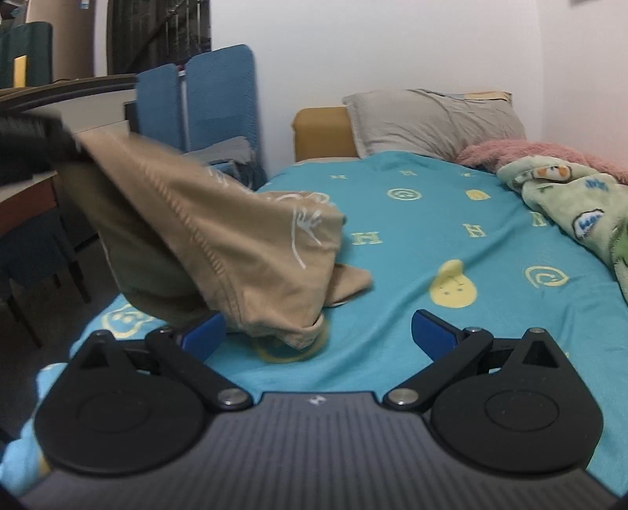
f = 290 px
Q1. The spot at pixel (443, 137) is how far from the camera? No need to be exact.
A1. 90cm

Q2. The spot at pixel (221, 31) is how far from the camera? No need to be exact.
A2. 107cm

Q3. The spot at pixel (388, 184) is how far from the camera? No need to be exact.
A3. 70cm

Q4. The spot at pixel (167, 109) is how far from the camera? No need to be exact.
A4. 122cm

Q5. The spot at pixel (283, 485) is how far from the camera? No need to be exact.
A5. 3cm

